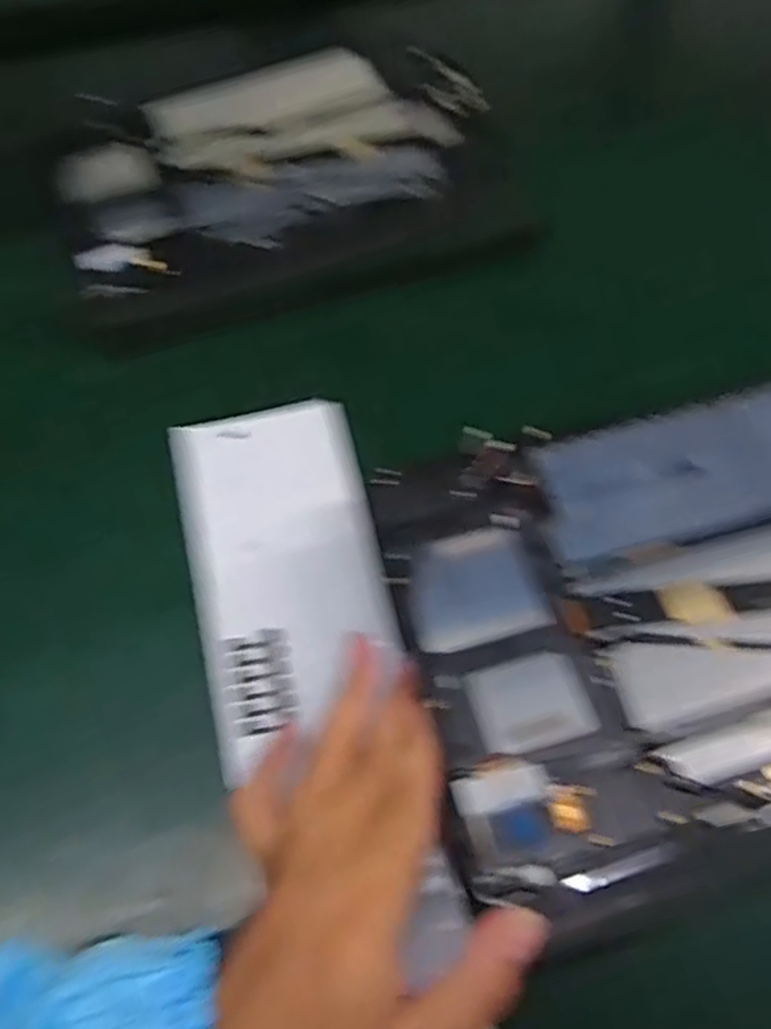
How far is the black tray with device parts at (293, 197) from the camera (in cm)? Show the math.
Opposite edges: (61, 235), (494, 122)
Real size ~ 24.9 cm
Size in the image = sqrt((494 - 61)**2 + (235 - 122)**2) = 448 px
Focal length ~ 770 px
Depth = focal length * real size / size in the image = 770 * 24.9 / 448 = 42.8 cm
